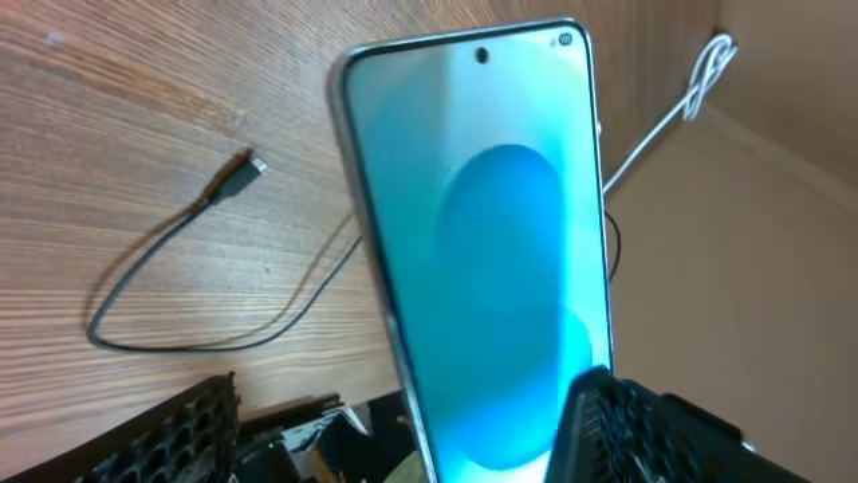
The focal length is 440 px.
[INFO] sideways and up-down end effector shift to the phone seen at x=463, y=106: 1 cm to the right; 6 cm up
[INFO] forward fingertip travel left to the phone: 3 cm
